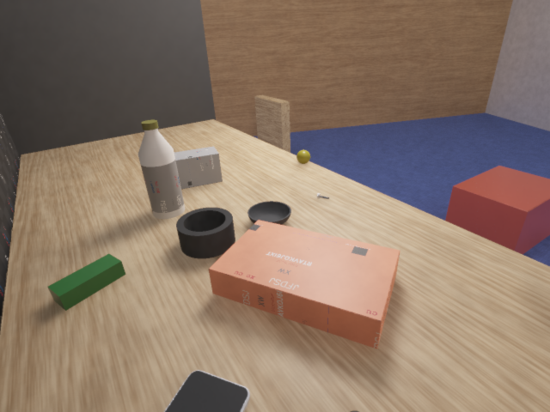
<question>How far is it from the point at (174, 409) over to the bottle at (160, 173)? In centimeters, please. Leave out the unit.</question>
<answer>44.3</answer>
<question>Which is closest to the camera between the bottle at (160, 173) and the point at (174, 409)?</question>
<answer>point at (174, 409)</answer>
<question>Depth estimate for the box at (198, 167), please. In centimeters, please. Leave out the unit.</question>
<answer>83.8</answer>
